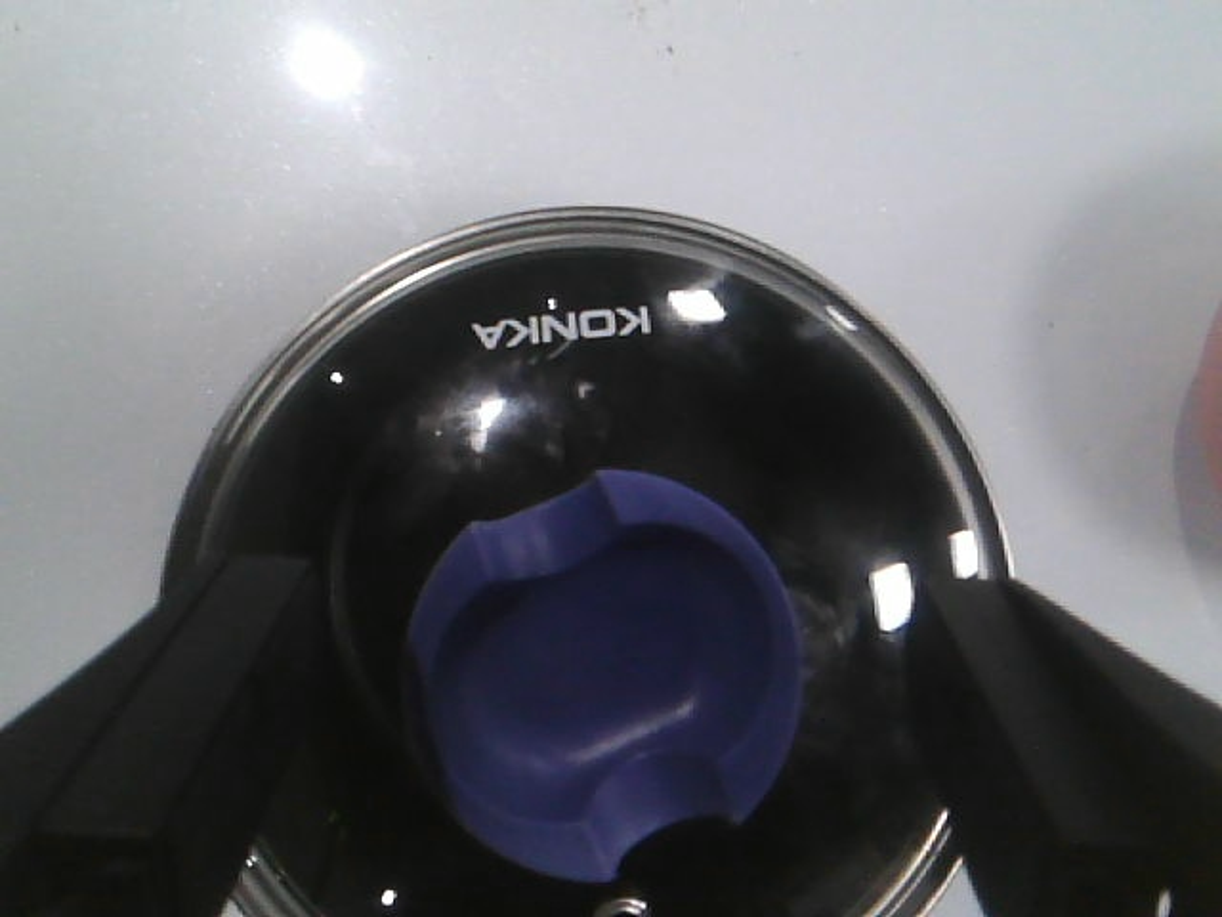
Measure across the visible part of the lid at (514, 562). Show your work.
Physical span ≈ 16.7 cm
Endpoints: (168, 562), (1005, 562)
Span in pixels = 1005 - 168 = 837 px
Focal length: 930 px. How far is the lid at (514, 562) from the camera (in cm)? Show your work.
Depth = focal length * physical span / span in pixels = 930 * 16.7 / 837 = 18.6 cm
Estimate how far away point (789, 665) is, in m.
0.143
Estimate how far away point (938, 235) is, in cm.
29.0
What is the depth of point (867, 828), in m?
0.186
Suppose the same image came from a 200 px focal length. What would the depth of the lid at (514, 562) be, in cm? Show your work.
Depth = focal length * physical span / span in pixels = 200 * 16.7 / 837 = 4.0 cm
